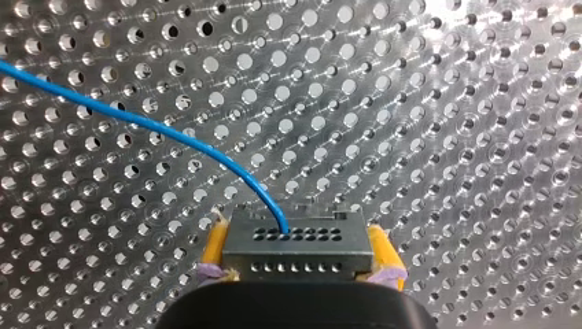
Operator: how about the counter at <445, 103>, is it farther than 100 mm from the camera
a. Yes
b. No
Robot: a
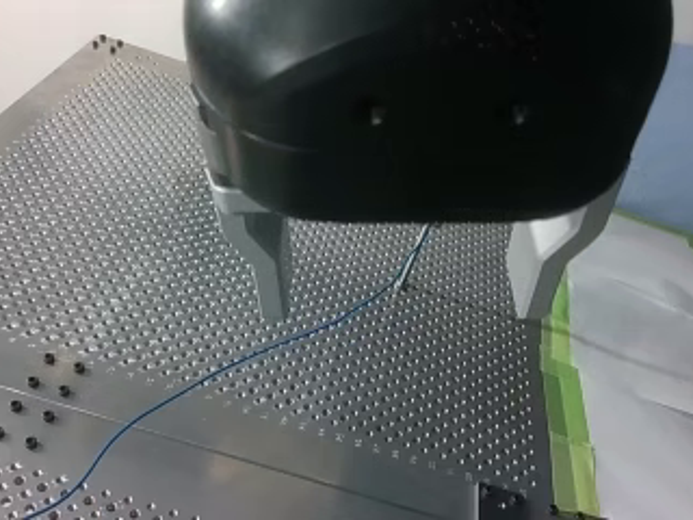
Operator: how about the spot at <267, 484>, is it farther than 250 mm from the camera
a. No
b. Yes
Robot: b
